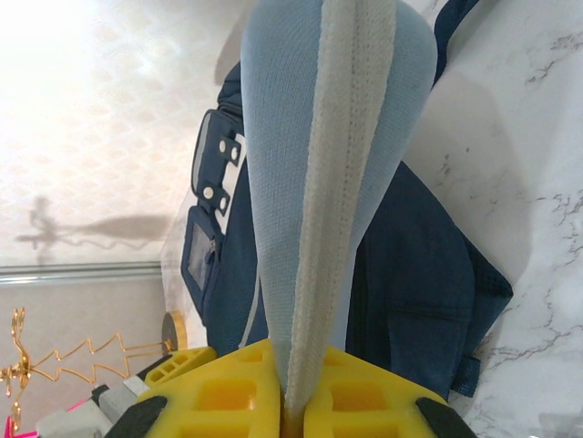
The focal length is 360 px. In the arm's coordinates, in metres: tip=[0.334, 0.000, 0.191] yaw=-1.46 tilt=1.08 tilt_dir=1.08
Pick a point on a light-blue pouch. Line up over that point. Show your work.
Light-blue pouch: at (328, 137)
Spot straight below the gripper: (580, 308)
Offset right in the image ≈ 0.038 m (measured in the arm's xy plane; from this camera angle, the point appears left of the landing spot)
Offset up in the image ≈ 0.046 m
Image right, in the arm's axes = (cos(yaw), sin(yaw)) = (cos(-1.46), sin(-1.46)) = (0.111, -0.994)
Image up, in the arm's axes = (-sin(yaw), cos(yaw)) = (0.994, 0.111)
Move = offset right × image right + offset up × image up = 0.038 × (0.111, -0.994) + 0.046 × (0.994, 0.111) = (0.050, -0.033) m
New position = tip + move = (0.334, 0.000) + (0.050, -0.033) = (0.384, -0.033) m
Length of the move = √(0.050² + (-0.033)²) = 0.060 m
Already lined up (within 0.02 m)? 0.060 ≥ 0.02, so no
